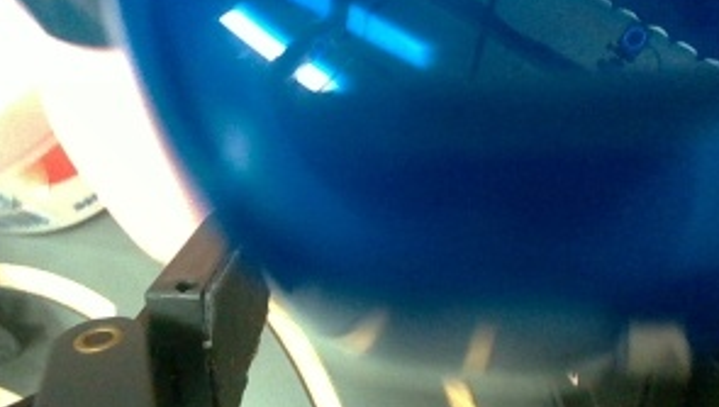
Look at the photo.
How far into the scene is point (x=159, y=242), counting from the camera? (Unit: cm)
=> 10.3
What's the camera's distance to point (x=186, y=210)? (Unit: cm)
=> 9.2
From the camera, how far is point (x=45, y=279)? (Unit: cm)
=> 18.5
What is the depth value of point (x=30, y=81)? (Unit: cm)
=> 12.8
